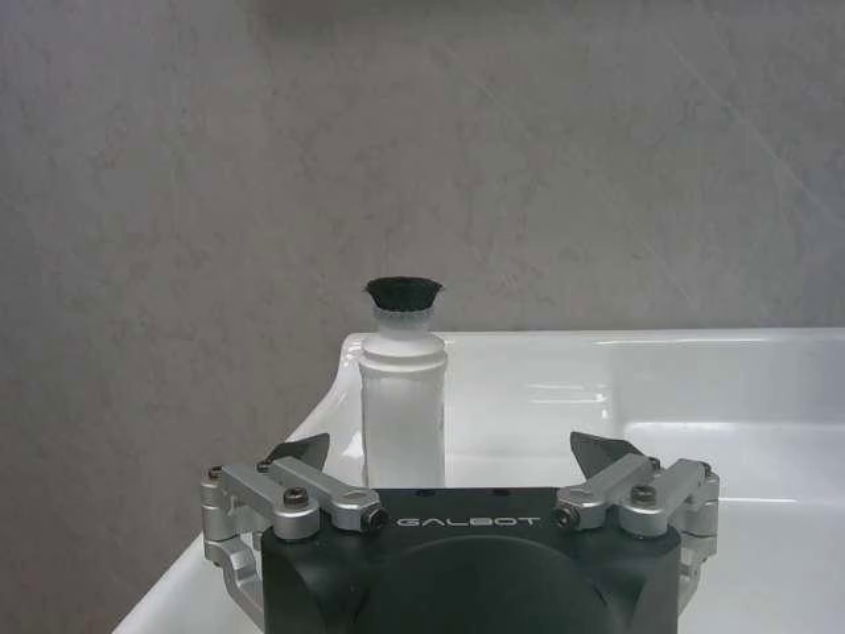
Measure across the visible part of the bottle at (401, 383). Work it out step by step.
Actual size ≈ 3.5 cm
Edge pixels: (362, 383), (442, 383)
Apparent size = 442 - 362 = 80 px
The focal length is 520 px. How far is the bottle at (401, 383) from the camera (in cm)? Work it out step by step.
Depth = focal length · actual size / apparent size = 520 · 3.5 / 80 = 22.8 cm
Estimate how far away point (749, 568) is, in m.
0.309
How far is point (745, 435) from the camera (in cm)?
37.4
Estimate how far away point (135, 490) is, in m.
0.545
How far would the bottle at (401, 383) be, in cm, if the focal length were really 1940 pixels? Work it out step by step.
Depth = focal length · actual size / apparent size = 1940 · 3.5 / 80 = 84.9 cm
